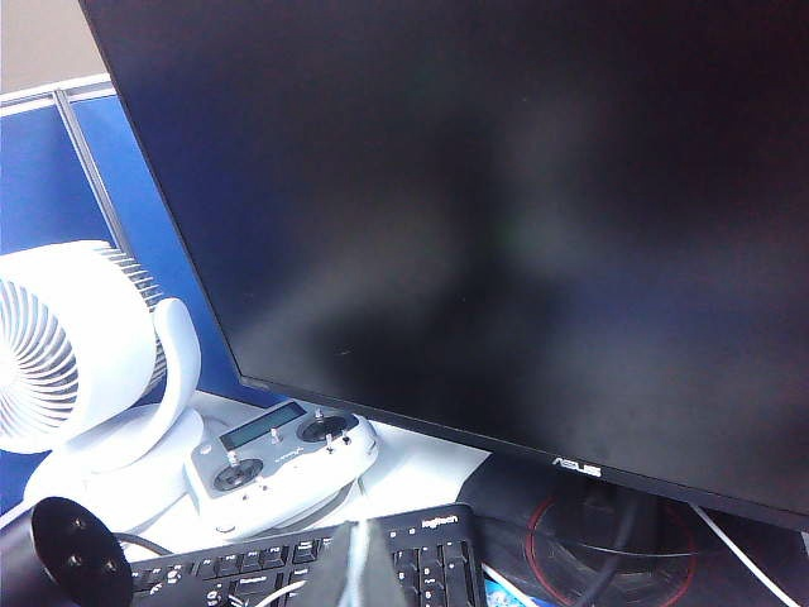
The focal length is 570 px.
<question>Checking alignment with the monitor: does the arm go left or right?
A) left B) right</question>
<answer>B) right</answer>
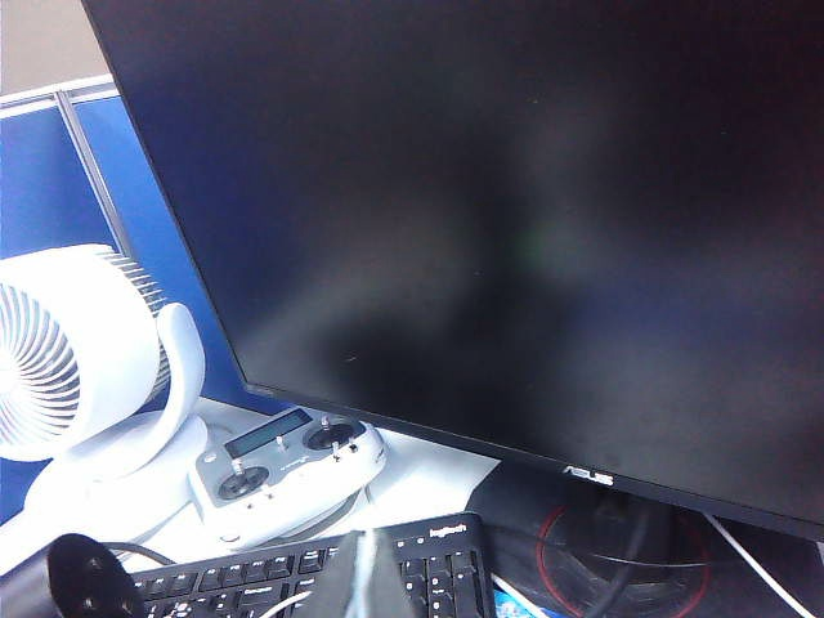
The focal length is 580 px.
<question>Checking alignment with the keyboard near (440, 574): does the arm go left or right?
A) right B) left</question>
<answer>A) right</answer>
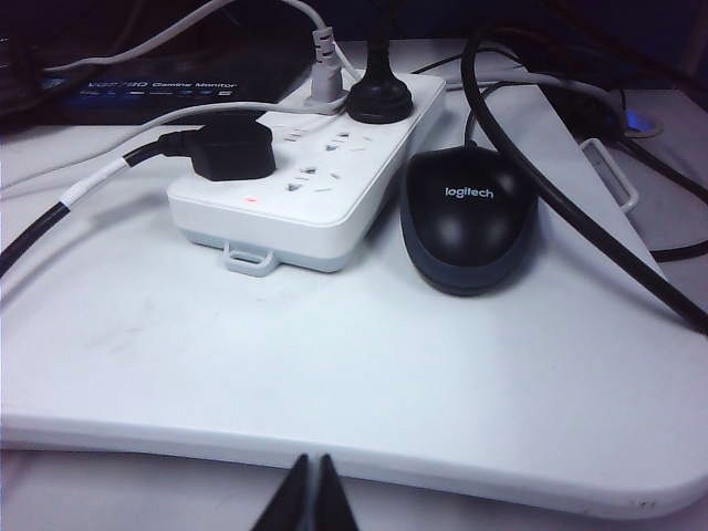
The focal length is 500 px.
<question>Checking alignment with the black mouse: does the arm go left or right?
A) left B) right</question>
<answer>B) right</answer>
